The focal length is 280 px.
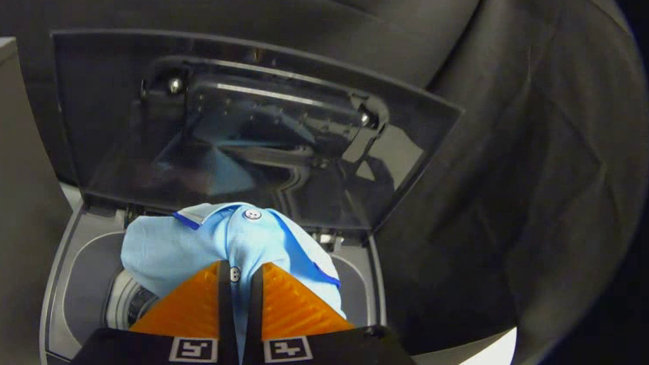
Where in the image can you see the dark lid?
[117,110]

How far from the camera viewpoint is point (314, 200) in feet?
0.998

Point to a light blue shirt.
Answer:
[213, 240]

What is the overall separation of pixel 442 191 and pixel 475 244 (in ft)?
0.694

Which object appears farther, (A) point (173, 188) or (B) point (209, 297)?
(A) point (173, 188)

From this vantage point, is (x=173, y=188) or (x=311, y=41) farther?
(x=311, y=41)

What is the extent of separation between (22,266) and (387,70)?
0.844 metres

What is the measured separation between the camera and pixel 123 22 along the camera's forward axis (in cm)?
39.4

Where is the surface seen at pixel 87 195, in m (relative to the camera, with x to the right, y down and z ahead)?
(-0.249, 0.026, 0.227)

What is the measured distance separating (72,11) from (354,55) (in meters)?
0.690

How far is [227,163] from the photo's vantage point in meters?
0.237

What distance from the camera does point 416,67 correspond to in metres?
0.710

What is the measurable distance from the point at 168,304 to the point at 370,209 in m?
0.277

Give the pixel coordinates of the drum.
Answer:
[130,301]

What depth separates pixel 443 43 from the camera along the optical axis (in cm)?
66.4

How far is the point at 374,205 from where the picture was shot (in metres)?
0.337

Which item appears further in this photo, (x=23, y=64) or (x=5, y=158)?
(x=23, y=64)

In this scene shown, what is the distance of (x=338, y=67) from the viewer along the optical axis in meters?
0.186

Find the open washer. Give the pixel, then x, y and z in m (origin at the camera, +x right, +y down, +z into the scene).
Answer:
(74, 292), at (-0.236, 0.146, 0.185)

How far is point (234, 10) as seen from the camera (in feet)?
1.531

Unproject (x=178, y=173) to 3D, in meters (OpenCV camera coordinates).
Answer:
(-0.132, -0.007, 0.235)
